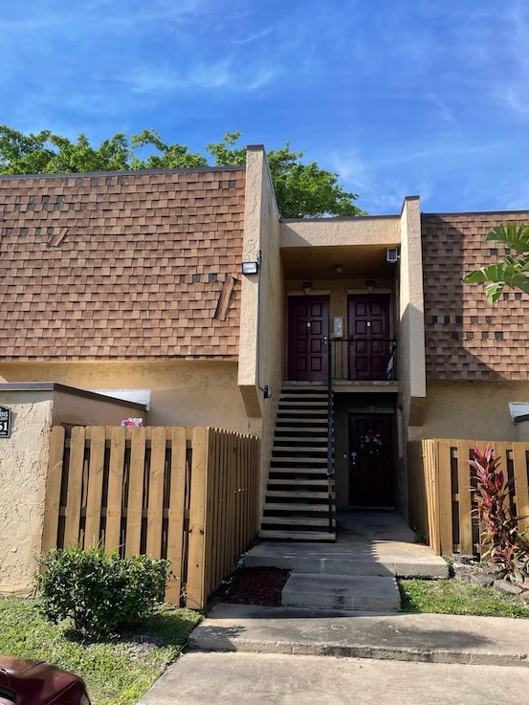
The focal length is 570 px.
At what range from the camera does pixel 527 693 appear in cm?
411

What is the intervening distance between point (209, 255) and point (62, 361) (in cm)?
311

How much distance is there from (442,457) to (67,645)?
208 inches

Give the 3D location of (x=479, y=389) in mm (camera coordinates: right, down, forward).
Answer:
(4074, 708, 10813)

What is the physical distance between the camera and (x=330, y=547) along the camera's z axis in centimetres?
841

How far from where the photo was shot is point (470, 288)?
10927mm

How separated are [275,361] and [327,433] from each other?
6.49 feet

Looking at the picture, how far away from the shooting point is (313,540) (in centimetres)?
882

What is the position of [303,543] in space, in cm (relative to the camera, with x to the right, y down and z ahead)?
(60, 294, 869)

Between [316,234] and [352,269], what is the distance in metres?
1.76

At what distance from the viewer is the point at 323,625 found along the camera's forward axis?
5430 millimetres

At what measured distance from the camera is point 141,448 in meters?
6.05

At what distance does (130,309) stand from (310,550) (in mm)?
4969

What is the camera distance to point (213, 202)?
403 inches

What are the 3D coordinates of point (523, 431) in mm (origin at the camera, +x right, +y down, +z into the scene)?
(4573, 1402, 10072)

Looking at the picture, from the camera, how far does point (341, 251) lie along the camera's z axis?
40.4ft

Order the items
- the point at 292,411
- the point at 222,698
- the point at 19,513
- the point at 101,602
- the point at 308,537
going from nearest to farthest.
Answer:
the point at 222,698
the point at 101,602
the point at 19,513
the point at 308,537
the point at 292,411

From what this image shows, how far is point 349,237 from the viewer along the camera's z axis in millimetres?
12011

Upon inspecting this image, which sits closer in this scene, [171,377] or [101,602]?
[101,602]

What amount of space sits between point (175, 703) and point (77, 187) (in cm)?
925

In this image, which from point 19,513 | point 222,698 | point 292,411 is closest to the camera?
point 222,698

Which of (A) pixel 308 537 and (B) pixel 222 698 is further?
(A) pixel 308 537

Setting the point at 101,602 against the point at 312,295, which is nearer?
the point at 101,602
